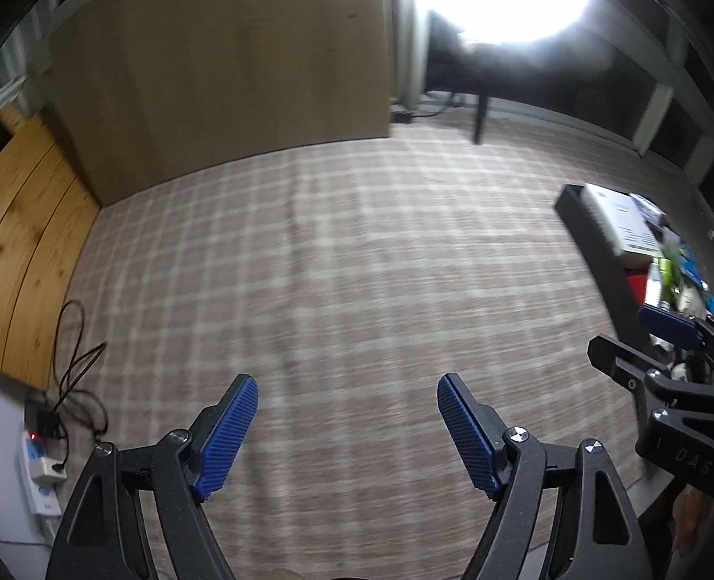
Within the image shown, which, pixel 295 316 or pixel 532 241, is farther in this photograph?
pixel 532 241

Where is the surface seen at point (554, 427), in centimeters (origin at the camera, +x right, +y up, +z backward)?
(18.0, -12.2, -19.1)

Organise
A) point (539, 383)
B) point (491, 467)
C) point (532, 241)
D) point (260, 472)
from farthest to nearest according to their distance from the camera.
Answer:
point (532, 241) > point (539, 383) > point (260, 472) > point (491, 467)

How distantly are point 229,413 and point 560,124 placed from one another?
0.82m

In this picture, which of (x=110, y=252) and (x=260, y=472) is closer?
(x=260, y=472)

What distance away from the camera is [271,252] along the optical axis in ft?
0.95

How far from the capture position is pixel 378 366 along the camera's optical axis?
0.23 m

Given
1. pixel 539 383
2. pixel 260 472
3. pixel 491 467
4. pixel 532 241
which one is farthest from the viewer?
pixel 532 241

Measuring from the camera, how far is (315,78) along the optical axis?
0.33 m

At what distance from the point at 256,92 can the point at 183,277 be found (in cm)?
28.3

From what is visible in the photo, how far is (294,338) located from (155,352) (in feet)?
0.49

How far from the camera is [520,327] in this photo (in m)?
0.24

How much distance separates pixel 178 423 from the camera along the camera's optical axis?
0.20 m

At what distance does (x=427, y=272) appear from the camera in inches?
10.81

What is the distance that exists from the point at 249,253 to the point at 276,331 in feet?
0.33

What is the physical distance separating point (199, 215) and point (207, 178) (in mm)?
87

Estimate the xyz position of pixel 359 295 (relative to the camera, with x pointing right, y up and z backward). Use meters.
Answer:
(0.002, -0.005, -0.263)

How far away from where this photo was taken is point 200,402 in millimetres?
210

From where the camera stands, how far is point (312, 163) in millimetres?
370

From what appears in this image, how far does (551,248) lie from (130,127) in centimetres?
65.0

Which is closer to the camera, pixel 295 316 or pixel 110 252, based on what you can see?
pixel 295 316

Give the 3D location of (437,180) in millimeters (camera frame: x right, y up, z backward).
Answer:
(106, 144, -348)

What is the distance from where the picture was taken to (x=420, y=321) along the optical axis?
9.79 inches
